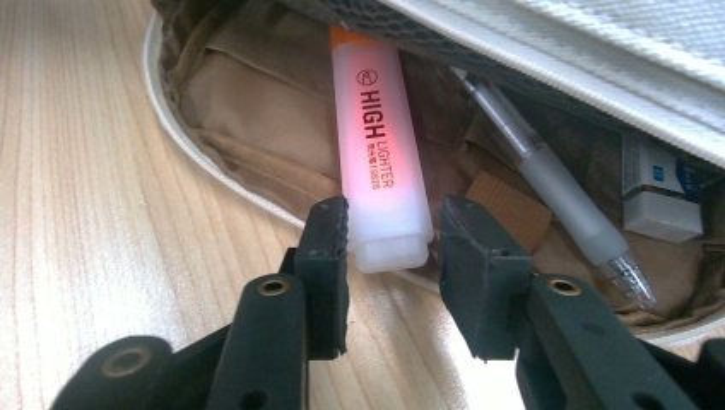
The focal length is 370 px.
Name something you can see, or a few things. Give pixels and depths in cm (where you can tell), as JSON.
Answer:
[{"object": "white eraser", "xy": [659, 192], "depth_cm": 11.8}, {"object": "small brown card", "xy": [508, 209], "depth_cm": 11.5}, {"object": "clear pen", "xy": [548, 180]}, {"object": "pink highlighter", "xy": [377, 144], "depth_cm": 9.9}]

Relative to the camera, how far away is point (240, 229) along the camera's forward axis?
0.127m

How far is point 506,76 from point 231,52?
103mm

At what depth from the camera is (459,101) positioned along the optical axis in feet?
0.452

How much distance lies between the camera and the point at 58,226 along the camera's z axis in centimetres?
12.7

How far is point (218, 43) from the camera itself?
0.468ft

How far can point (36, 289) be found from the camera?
11.8 cm

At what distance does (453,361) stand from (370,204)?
0.057 m

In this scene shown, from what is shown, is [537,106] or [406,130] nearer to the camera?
[406,130]

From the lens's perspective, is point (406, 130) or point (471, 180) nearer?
point (406, 130)

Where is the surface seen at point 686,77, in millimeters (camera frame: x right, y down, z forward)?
(54, -21, 61)

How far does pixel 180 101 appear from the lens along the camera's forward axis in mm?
136

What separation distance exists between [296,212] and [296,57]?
0.064 m

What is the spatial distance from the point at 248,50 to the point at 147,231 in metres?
0.076

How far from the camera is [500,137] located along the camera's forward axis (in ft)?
0.413

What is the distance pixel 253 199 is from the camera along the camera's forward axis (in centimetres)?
12.1

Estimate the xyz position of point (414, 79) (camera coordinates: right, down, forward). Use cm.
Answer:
(2.1, -4.9, 14.2)

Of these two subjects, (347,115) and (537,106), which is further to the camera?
(537,106)
